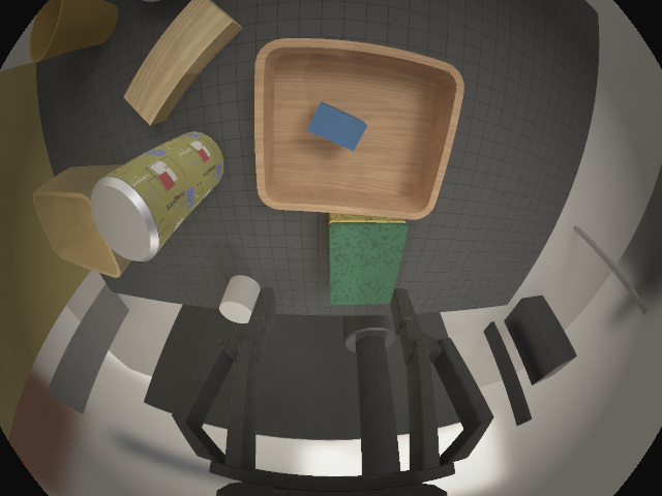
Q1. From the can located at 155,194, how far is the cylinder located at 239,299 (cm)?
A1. ~18.5 centimetres

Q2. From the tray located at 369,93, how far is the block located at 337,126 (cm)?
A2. ~5.1 centimetres

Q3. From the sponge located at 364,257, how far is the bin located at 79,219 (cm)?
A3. ~46.3 centimetres

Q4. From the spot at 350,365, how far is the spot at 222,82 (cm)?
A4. ~61.0 centimetres

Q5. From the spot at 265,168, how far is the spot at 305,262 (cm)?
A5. ~13.8 centimetres

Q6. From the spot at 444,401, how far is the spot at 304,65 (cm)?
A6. ~68.2 centimetres

